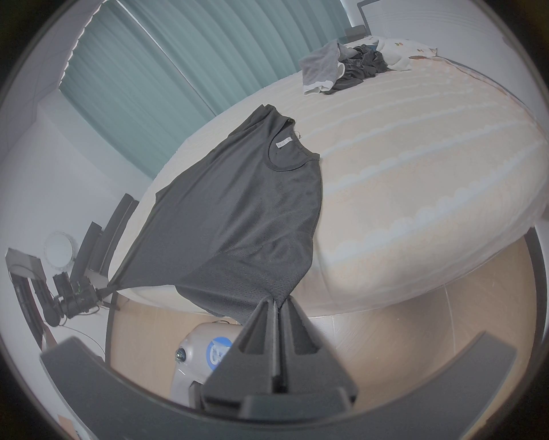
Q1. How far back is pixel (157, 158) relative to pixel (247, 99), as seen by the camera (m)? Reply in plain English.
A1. From the camera, pixel (157, 158) is more distant than pixel (247, 99) by 0.886 metres.

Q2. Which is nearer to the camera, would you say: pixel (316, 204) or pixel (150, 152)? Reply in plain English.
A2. The nearer to the camera, of pixel (316, 204) and pixel (150, 152), is pixel (316, 204).

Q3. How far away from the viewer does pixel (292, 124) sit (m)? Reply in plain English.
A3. Seen from the camera, pixel (292, 124) lies at a depth of 0.300 metres.

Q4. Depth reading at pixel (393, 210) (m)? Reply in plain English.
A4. Measured from the camera, pixel (393, 210) is 0.122 metres away.

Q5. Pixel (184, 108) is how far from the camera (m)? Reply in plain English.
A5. The camera is separated from pixel (184, 108) by 1.298 metres.

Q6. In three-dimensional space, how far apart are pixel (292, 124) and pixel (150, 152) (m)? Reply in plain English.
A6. From pixel (292, 124) to pixel (150, 152) it is 2.472 metres.

